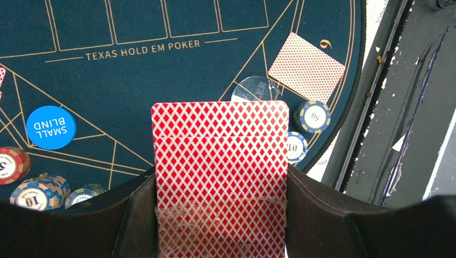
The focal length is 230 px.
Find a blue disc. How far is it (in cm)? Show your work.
Pixel: (51, 123)
Endpoints: (51, 106), (51, 149)
Size in pixels = 149 - 106 = 43 px
True size: about 4.9 cm
Distance from the camera = focal length * true size / size in pixels = 230 * 4.9 / 43 = 26.2 cm
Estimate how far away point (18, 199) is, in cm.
23.3
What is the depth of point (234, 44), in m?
0.286
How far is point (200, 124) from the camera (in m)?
0.105
